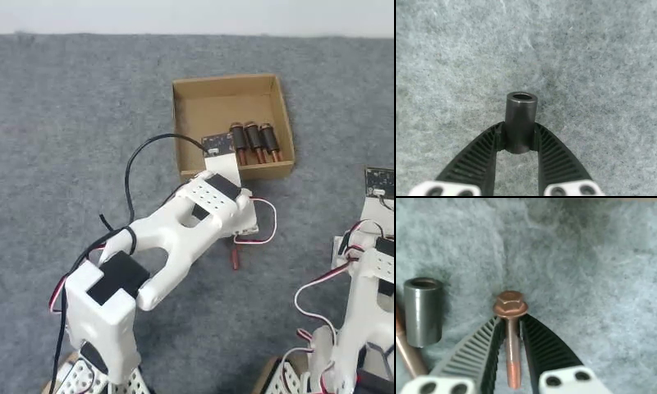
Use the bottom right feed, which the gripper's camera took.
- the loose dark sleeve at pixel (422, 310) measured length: 4cm
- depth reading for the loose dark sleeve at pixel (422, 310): 11cm
